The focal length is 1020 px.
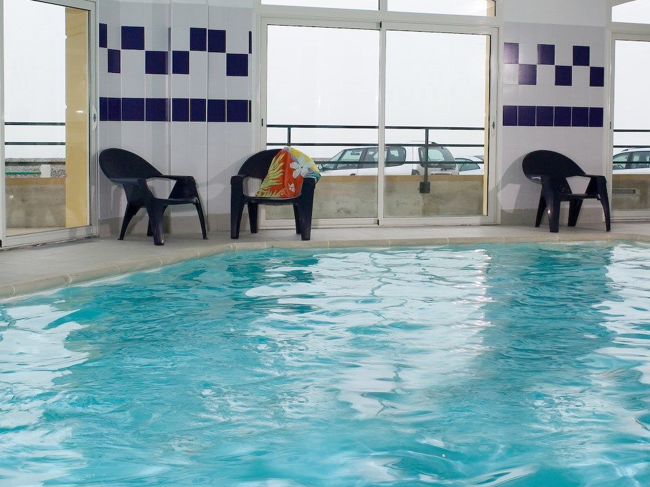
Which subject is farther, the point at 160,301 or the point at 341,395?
the point at 160,301

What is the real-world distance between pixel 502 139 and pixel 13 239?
4581 millimetres

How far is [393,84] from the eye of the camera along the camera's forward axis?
9559 millimetres

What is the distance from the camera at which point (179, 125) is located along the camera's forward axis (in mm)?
8815

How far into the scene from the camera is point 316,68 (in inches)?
367

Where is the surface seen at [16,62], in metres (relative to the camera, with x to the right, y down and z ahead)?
(-2.28, -1.34, 7.67)

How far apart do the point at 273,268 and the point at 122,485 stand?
421 centimetres

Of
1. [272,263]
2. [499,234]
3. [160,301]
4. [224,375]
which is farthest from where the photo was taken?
[499,234]

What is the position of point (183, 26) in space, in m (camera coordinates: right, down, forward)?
(-1.19, -1.84, 8.73)

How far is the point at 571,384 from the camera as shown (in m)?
3.90

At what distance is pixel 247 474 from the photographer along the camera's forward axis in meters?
2.95

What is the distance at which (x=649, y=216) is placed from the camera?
10.4m

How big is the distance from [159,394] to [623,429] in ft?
5.47

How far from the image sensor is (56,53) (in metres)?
8.08

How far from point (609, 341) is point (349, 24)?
5.33 m

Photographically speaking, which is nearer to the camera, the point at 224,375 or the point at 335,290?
the point at 224,375

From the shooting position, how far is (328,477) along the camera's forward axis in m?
2.93

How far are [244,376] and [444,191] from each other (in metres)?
6.25

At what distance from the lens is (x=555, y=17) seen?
976 cm

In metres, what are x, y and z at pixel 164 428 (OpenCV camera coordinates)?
(-0.53, 0.61, 3.38)

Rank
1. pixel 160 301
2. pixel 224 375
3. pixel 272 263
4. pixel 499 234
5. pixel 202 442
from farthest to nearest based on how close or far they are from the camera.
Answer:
pixel 499 234, pixel 272 263, pixel 160 301, pixel 224 375, pixel 202 442

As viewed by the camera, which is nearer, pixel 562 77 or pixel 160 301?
pixel 160 301

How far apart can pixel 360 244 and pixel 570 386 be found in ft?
14.6
